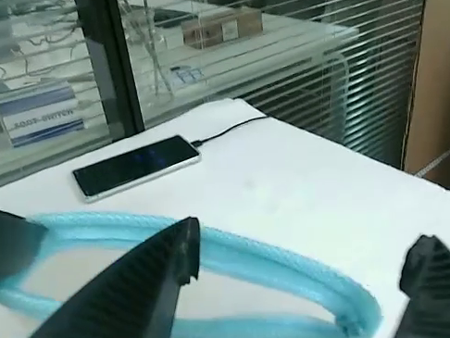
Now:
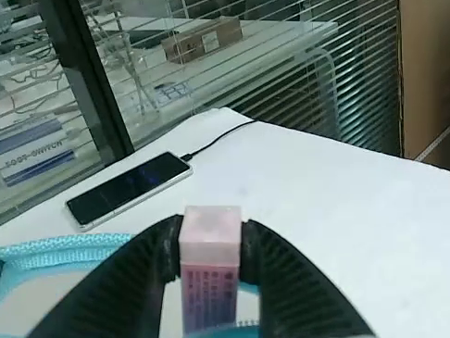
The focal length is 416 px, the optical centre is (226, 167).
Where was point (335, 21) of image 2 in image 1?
[357, 28]
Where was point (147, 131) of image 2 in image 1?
[159, 111]
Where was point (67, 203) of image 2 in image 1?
[73, 172]
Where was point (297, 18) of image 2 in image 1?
[319, 20]
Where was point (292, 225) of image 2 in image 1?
[295, 224]
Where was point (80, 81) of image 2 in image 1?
[100, 53]
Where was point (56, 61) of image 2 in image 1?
[77, 29]
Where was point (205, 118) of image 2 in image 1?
[218, 106]
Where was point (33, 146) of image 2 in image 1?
[44, 111]
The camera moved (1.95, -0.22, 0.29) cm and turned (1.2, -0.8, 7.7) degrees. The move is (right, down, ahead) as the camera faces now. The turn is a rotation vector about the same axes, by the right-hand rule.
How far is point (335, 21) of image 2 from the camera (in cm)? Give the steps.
In image 1: (357, 28)
Lens distortion: small
Without the rotation = (357, 28) rotated by (-1.2, 0.8, -7.7) degrees = (343, 20)
Shift in x = 343 - 335 = 8 px, too small to triangulate
Estimated depth ≈ 100.6 cm
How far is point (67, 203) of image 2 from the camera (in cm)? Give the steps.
In image 1: (73, 172)
Lens distortion: small
Without the rotation = (73, 172) rotated by (-1.2, 0.8, -7.7) degrees = (82, 201)
Shift in x = 82 - 67 = 15 px
Pixels from centre = 82 - 226 = -144 px
Depth = (focal length × move right - pixels from centre × move ahead) / shift = (416 × 1.95 - (-144) × 0.29) / 15 = (811.2 - (-41.76)) / 15 = 852.96 / 15 = 56.9 cm
